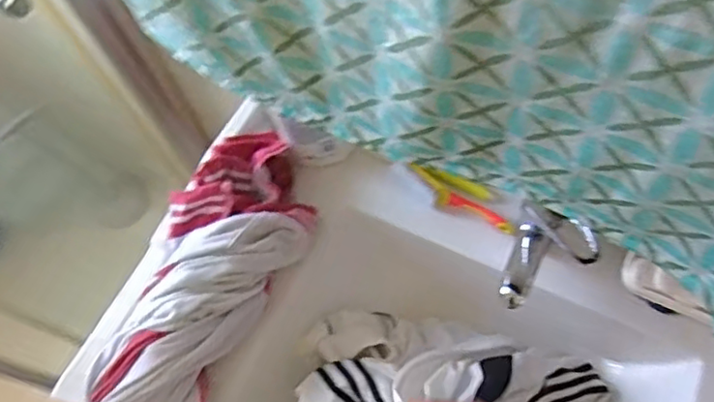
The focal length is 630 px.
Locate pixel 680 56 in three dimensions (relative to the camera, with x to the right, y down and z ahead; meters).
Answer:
(0.162, -0.073, 0.298)

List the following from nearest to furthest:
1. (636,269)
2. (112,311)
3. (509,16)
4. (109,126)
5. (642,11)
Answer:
(642,11), (509,16), (636,269), (112,311), (109,126)

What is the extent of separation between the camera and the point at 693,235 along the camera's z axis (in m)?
0.408

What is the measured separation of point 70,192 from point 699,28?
1733mm

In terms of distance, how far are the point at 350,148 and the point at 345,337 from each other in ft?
0.799

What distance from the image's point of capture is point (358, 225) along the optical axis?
899 millimetres

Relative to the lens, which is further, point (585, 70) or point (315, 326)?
point (315, 326)

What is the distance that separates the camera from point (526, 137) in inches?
16.98

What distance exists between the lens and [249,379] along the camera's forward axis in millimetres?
743

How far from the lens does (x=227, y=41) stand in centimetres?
52.2

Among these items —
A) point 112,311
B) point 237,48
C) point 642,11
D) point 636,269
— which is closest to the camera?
point 642,11

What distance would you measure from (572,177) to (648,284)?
0.964 feet

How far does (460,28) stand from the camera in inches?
14.49

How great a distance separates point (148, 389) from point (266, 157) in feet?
0.946

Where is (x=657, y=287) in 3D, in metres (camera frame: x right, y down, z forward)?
(0.332, 0.095, 0.651)

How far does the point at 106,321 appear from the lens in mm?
751

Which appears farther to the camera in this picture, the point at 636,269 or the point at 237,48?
the point at 636,269

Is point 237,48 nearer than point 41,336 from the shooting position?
Yes

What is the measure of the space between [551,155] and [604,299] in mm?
574

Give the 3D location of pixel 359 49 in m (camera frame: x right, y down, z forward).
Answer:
(0.004, -0.107, 0.453)

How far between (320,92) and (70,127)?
1.300 meters

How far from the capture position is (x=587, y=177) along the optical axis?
430 mm

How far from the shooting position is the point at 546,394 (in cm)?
72.9
